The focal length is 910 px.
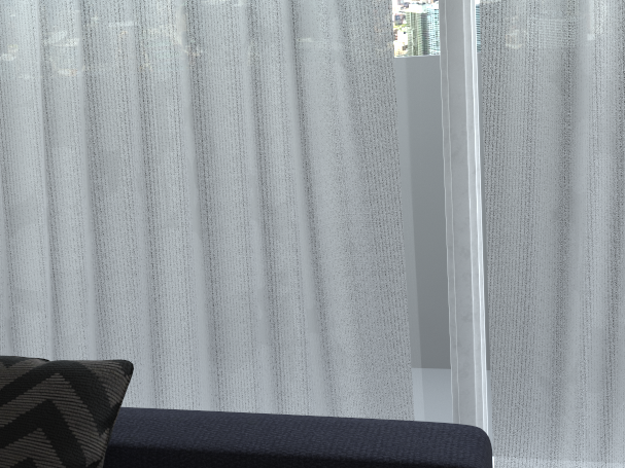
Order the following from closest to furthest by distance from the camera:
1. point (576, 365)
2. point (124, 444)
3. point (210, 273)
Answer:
point (124, 444) → point (576, 365) → point (210, 273)

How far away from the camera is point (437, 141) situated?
6.84 feet

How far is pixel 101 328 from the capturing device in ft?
7.22

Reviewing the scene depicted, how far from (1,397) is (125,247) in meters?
0.74

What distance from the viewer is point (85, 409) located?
1473 mm

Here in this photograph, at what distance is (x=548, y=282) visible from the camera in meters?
1.92

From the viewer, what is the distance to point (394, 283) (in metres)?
2.06

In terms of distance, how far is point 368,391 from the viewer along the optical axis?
84.1 inches

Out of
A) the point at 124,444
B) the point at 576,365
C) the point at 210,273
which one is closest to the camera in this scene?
the point at 124,444

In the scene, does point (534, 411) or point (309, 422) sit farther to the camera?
point (534, 411)

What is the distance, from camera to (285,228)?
2.11 m

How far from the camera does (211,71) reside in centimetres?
203

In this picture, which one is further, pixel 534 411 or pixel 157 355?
pixel 157 355

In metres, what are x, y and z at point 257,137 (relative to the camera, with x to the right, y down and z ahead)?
(-0.12, -0.22, 2.04)

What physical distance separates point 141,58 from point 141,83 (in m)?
0.06

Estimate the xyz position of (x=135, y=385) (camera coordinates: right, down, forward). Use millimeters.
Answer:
(-442, 377, 2271)

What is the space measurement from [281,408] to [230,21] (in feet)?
2.99

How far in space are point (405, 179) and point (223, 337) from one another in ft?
1.84

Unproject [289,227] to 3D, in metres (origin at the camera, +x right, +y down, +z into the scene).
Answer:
(-0.05, -0.02, 2.11)

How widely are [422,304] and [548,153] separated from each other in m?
0.49

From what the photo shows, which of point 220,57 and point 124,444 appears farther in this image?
point 220,57

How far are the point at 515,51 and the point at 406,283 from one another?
1.82ft

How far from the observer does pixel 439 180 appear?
2102mm
